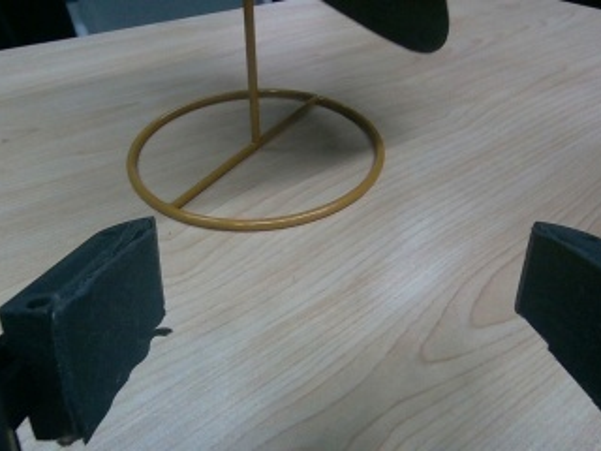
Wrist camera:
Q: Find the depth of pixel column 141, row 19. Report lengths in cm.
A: 154.9cm
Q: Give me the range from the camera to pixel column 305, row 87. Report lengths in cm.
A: 33.7cm
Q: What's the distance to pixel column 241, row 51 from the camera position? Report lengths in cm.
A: 40.2cm
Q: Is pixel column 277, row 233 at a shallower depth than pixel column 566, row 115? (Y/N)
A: Y
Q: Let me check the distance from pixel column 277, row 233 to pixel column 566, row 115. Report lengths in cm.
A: 24.2cm
